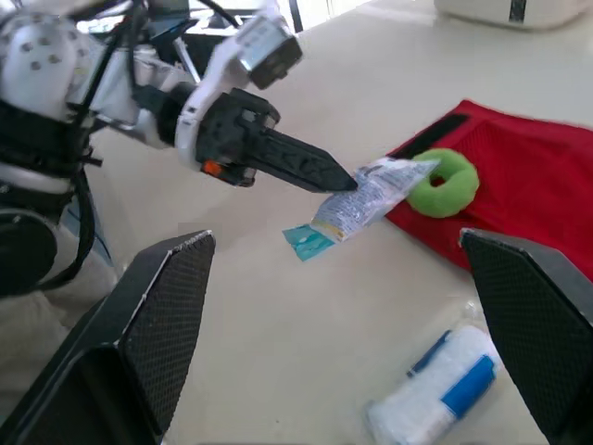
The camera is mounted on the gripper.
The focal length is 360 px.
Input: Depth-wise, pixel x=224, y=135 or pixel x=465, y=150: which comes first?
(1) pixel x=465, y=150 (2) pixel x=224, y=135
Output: 2
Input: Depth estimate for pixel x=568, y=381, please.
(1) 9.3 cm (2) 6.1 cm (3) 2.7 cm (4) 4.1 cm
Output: 2
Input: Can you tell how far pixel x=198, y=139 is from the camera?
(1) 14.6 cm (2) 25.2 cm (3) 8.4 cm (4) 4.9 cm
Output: 2
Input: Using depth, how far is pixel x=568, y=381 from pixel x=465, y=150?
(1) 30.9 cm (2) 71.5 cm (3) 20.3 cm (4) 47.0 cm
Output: 1
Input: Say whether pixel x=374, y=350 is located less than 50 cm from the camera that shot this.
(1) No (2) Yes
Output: 2
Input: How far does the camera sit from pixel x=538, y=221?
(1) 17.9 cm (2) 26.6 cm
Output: 2
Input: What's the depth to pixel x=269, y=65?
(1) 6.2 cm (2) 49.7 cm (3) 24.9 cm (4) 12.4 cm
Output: 3
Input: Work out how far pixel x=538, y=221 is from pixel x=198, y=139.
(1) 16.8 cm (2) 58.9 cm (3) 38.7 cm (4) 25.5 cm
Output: 4
